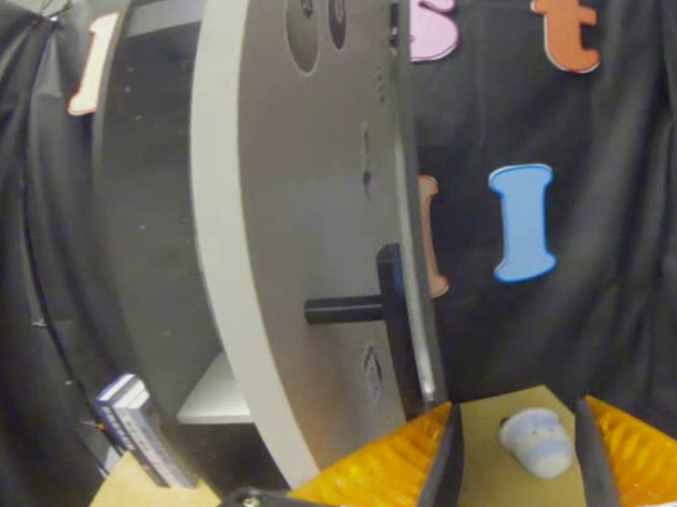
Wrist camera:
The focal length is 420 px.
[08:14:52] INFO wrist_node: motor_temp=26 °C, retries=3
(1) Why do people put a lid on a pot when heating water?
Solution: To boil it faster
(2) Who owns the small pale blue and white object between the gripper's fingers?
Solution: The photo can't tell me who owns it.
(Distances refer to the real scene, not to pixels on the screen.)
(3) From the spot at pixel (532, 161), how far is the spot at pixel (551, 177)?
Solution: roughly 6 cm
(4) Distance of the spot at pixel (567, 354) relative to the spot at (217, 399)?
Solution: roughly 83 cm
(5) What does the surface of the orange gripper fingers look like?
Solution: They look ridged and slightly see-through.
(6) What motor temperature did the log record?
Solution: 26 °C
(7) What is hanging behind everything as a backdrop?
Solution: Black fabric
(8) What distance is the spot at (217, 399) from the camera at?
Solution: roughly 55 cm
